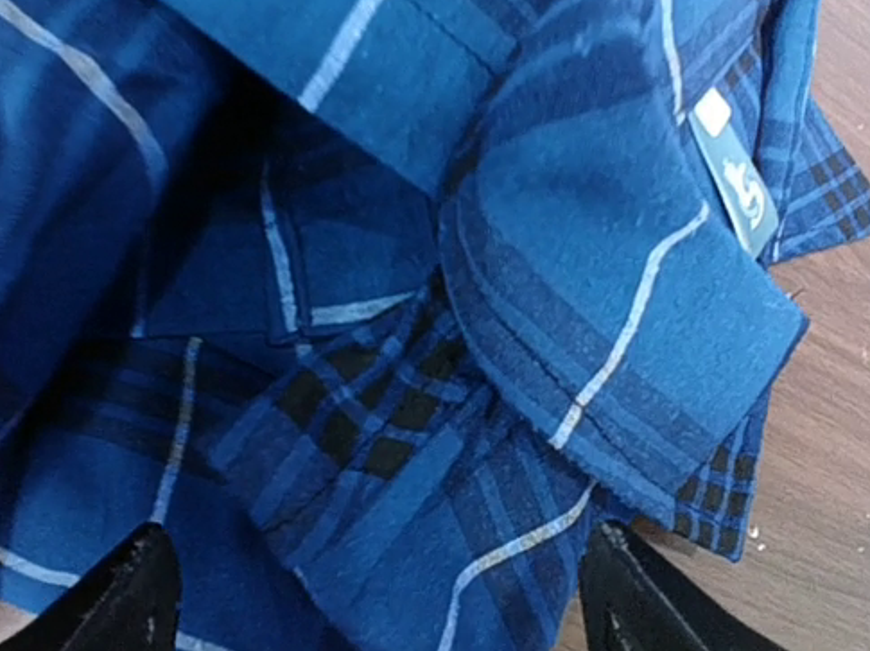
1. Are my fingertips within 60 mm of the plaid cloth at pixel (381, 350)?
Yes.
